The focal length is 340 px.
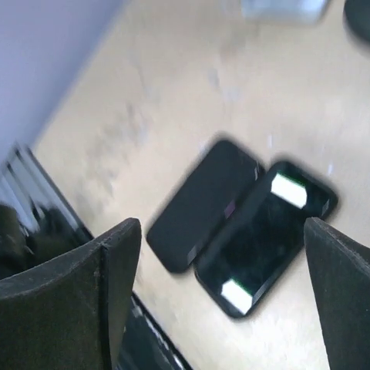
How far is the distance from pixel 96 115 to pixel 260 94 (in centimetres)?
28.4

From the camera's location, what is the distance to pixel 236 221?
327mm

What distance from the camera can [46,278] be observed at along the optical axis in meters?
0.09

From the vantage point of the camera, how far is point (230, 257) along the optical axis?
32.0cm

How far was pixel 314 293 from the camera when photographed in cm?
12.7

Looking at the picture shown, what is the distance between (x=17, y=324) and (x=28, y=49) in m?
0.60

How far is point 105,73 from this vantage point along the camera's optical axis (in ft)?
1.85

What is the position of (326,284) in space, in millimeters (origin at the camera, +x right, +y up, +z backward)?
(50, -35, -112)

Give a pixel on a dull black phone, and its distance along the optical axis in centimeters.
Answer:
(202,205), 35.5 centimeters

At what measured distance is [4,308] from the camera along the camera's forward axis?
62mm

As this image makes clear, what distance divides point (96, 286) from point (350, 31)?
34.1 centimetres

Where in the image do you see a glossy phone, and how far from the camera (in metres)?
[265, 235], 0.305 metres

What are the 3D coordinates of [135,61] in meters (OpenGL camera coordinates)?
(-0.074, 0.188, -0.523)

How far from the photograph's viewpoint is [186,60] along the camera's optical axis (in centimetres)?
45.4

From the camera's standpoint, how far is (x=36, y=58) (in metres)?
0.59

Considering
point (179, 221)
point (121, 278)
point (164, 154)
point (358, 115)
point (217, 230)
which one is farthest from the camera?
point (164, 154)

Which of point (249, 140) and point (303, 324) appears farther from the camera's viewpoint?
point (249, 140)

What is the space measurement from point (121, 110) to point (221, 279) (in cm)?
30.3

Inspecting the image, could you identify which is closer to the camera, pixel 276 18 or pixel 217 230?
pixel 217 230
